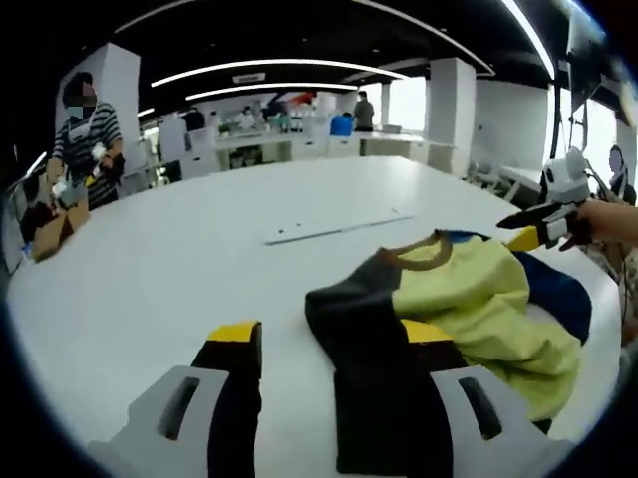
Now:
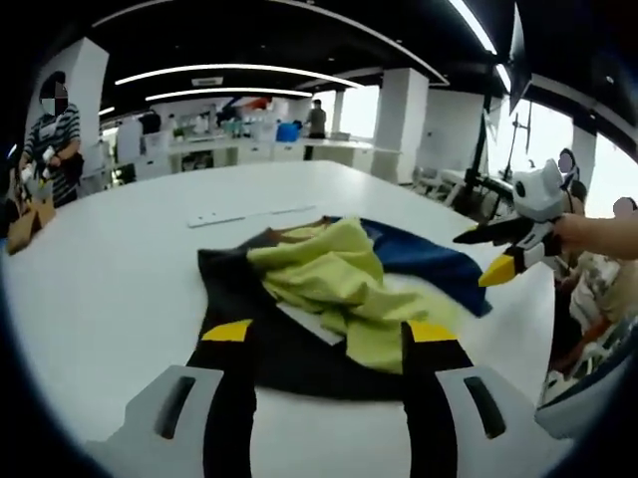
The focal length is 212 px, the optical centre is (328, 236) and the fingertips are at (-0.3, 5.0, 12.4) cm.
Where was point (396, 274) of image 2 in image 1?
[529, 305]
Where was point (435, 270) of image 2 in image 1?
[556, 299]
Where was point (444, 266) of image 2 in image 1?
[563, 294]
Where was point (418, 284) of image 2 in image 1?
[542, 313]
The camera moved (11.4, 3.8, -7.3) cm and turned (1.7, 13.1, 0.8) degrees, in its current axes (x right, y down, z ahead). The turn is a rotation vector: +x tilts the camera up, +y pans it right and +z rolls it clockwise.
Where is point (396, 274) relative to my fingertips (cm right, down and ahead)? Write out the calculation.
In image 1: (529, 305)
Lens distortion: too large to triangulate
Depth: about 30.3 cm
Right of the camera: about 10.2 cm
Down from the camera: about 5.7 cm
Offset = (right, down, depth) - fingertips = (10.2, 5.7, 30.3) - (-0.3, 5.0, 12.4) = (10.5, 0.7, 17.9) cm
Between the fingers? no
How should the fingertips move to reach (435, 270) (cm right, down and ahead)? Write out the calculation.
In image 1: (556, 299)
Lens distortion: too large to triangulate
Depth: about 28.8 cm
Right of the camera: about 16.1 cm
Down from the camera: about 5.2 cm
Offset = (right, down, depth) - fingertips = (16.1, 5.2, 28.8) - (-0.3, 5.0, 12.4) = (16.4, 0.2, 16.4) cm
Between the fingers? no
